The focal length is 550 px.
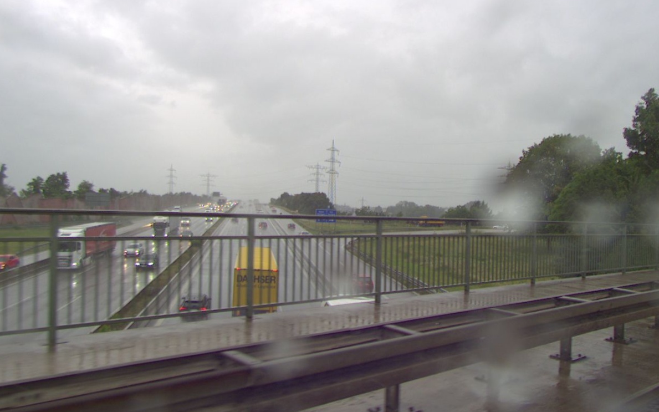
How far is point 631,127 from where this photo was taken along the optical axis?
35209mm

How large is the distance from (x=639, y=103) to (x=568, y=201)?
3334 centimetres

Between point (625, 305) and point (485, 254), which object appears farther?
point (485, 254)

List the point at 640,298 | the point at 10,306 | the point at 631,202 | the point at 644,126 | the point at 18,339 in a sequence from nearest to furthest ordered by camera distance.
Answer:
the point at 10,306 < the point at 640,298 < the point at 18,339 < the point at 631,202 < the point at 644,126

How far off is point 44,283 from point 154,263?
112cm

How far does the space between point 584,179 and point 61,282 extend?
7011 cm

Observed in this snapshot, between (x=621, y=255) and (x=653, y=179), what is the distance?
21080mm

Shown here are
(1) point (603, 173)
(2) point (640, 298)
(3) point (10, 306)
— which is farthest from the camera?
(1) point (603, 173)

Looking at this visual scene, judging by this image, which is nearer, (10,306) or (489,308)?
(10,306)

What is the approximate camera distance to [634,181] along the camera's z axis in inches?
1383

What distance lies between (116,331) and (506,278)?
73.3 ft

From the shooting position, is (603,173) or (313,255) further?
(603,173)

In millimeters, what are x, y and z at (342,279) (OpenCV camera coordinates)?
(184, 1045, 8110)

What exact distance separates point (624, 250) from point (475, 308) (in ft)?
28.4

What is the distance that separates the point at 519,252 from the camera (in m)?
11.3

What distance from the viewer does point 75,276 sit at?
575 cm

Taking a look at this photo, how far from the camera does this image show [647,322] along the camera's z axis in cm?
752

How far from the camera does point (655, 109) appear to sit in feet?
113

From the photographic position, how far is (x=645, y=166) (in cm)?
3641

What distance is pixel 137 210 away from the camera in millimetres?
6128

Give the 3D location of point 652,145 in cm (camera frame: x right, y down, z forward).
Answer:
(2019, -362, 3442)

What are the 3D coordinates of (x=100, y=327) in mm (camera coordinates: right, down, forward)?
(-11172, 5742, 26760)

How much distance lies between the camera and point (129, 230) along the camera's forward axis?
6.09 meters
